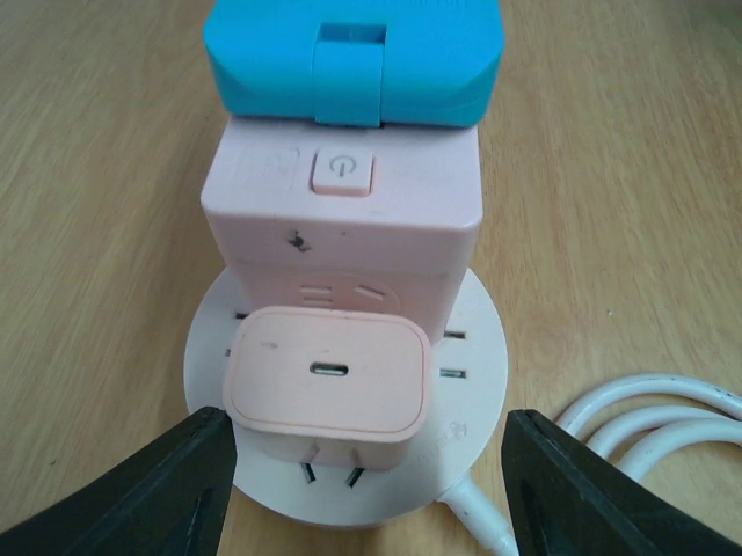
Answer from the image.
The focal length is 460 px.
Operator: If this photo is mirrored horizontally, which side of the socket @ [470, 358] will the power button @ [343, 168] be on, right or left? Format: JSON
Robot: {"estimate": "right"}
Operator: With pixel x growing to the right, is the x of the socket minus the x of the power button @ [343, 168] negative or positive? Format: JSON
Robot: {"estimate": "positive"}
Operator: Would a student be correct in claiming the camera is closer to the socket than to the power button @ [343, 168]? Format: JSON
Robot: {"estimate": "no"}
